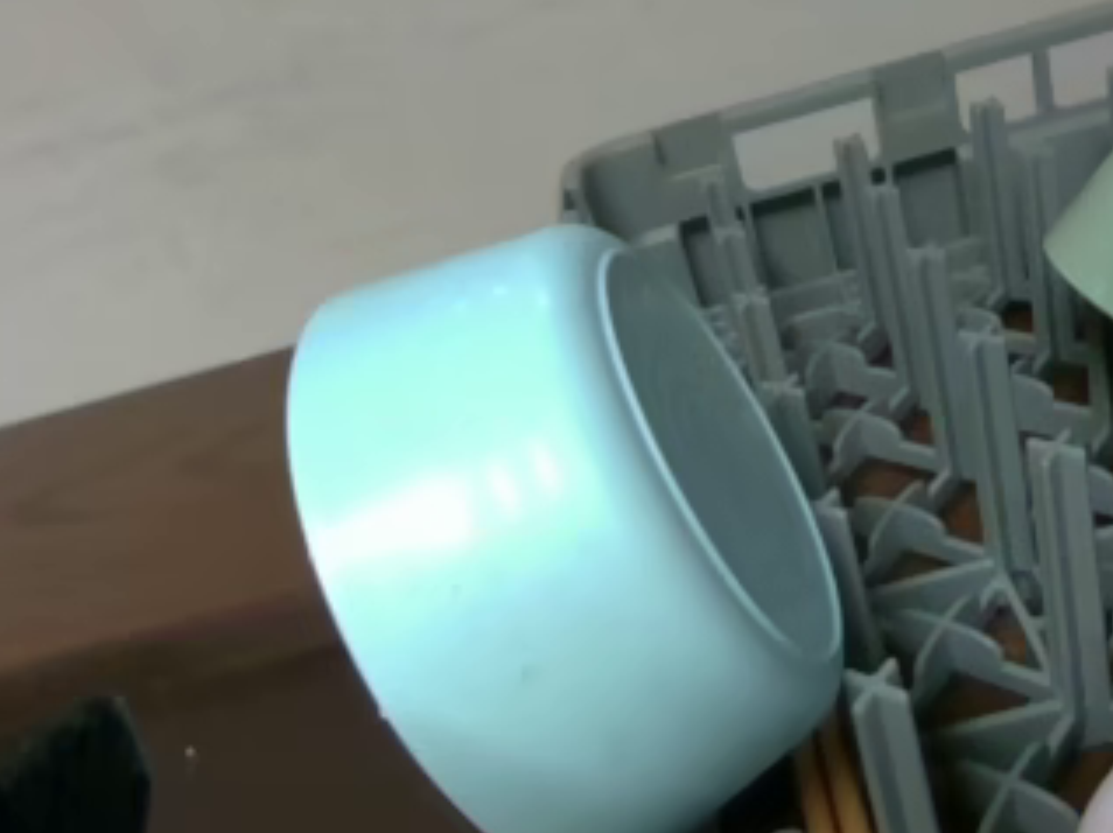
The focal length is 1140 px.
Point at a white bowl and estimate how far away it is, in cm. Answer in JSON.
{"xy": [544, 491], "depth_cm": 16.3}
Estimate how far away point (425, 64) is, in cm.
56.8
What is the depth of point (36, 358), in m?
0.624
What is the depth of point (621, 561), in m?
0.162
